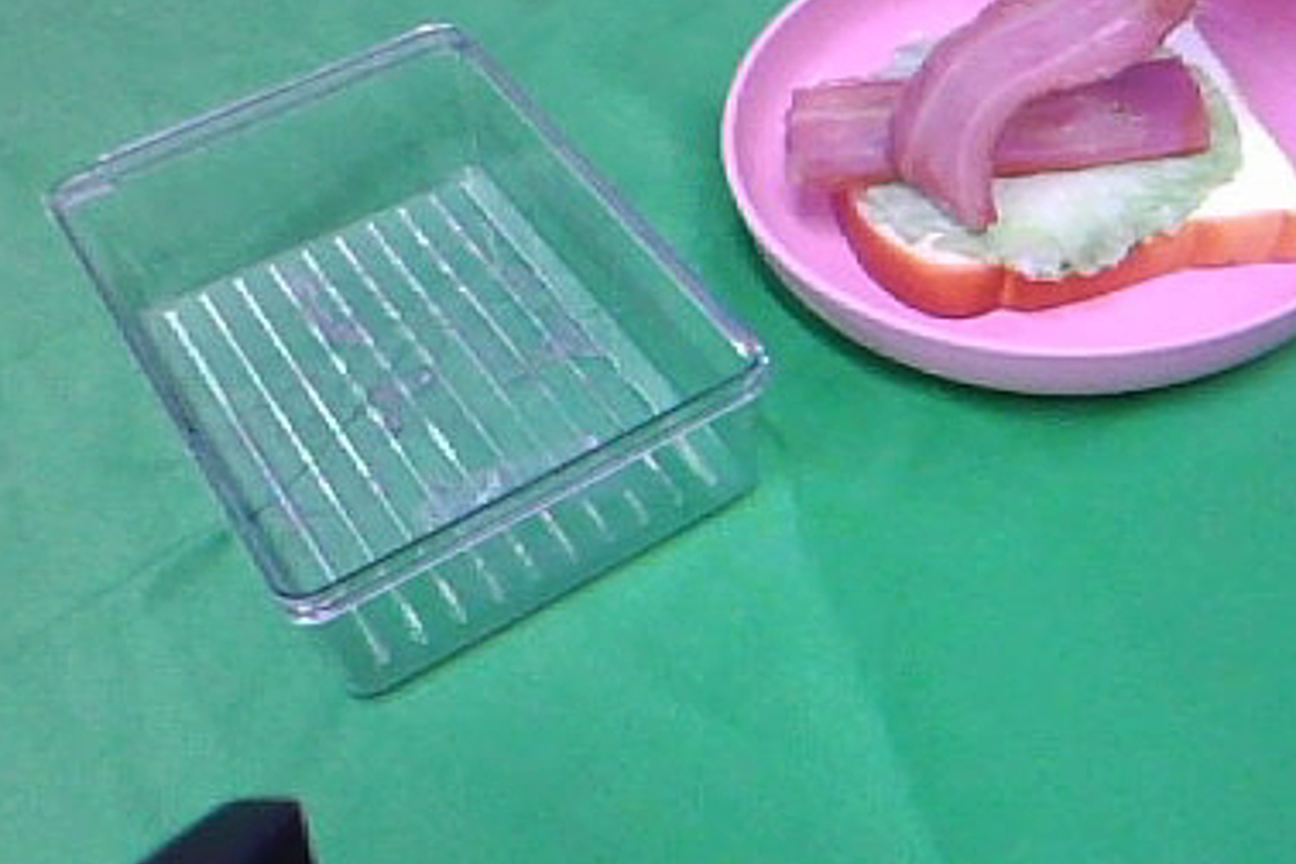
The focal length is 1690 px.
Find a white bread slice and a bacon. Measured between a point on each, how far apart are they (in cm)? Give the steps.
White bread slice: pixel (1088, 231), depth ~ 49.0 cm
Bacon: pixel (1088, 15), depth ~ 46.4 cm
Gap across the image ~ 5.5 cm
Depth gap = 49.0 - 46.4 = 2.6 cm
Straight-line distance = sqrt(gap across the image**2 + depth gap**2) = sqrt(5.5**2 + 2.6**2) = 6.1 cm
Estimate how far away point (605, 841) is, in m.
0.399
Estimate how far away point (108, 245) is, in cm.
50.5
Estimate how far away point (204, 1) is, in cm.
63.3
